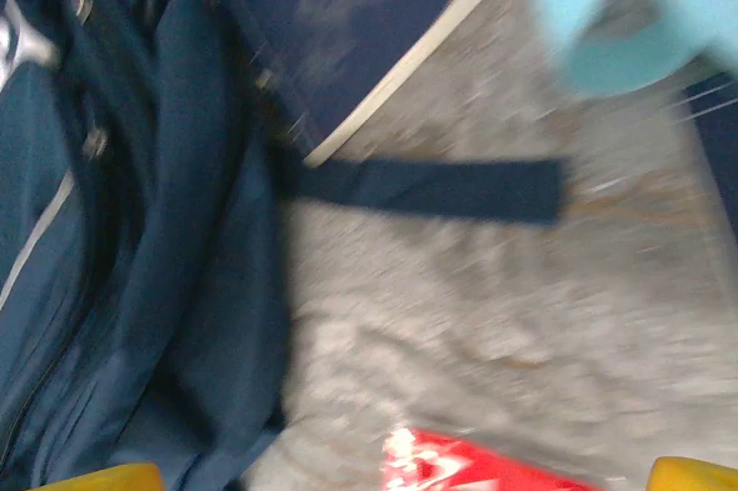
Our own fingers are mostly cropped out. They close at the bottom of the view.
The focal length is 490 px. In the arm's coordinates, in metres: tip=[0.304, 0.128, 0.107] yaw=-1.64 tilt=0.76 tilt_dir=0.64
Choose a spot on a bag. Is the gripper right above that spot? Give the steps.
Bag: at (138, 275)
Going straight down, the gripper lands at: (544, 424)
Gap right in the picture: about -0.136 m
Gap up in the picture: about 0.058 m
Picture right, in the arm's axes = (cos(yaw), sin(yaw)) = (cos(-1.64), sin(-1.64)) = (-0.069, -0.998)
Picture up, in the arm's axes = (-sin(yaw), cos(yaw)) = (0.998, -0.069)
Move = gap right * picture right + gap up * picture up = -0.136 * (-0.069, -0.998) + 0.058 * (0.998, -0.069) = (0.067, 0.132) m
Target = tip + move = (0.304, 0.128) + (0.067, 0.132) = (0.371, 0.260) m
Distance to move = sqrt(0.067^2 + 0.132^2) = 0.148 m
Lined up (within 0.02 m)? 0.148 >= 0.02, so no
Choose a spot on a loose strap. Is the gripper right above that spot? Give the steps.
Loose strap: at (427, 188)
Going straight down, the gripper lands at: (544, 424)
Gap right in the picture: about -0.040 m
Gap up in the picture: about 0.091 m
Picture right, in the arm's axes = (cos(yaw), sin(yaw)) = (cos(-1.64), sin(-1.64)) = (-0.069, -0.998)
Picture up, in the arm's axes = (-sin(yaw), cos(yaw)) = (0.998, -0.069)
Move = gap right * picture right + gap up * picture up = -0.040 * (-0.069, -0.998) + 0.091 * (0.998, -0.069) = (0.094, 0.034) m
Target = tip + move = (0.304, 0.128) + (0.094, 0.034) = (0.398, 0.162) m
Distance to move = sqrt(0.094^2 + 0.034^2) = 0.100 m
Lined up (within 0.02 m)? 0.100 >= 0.02, so no
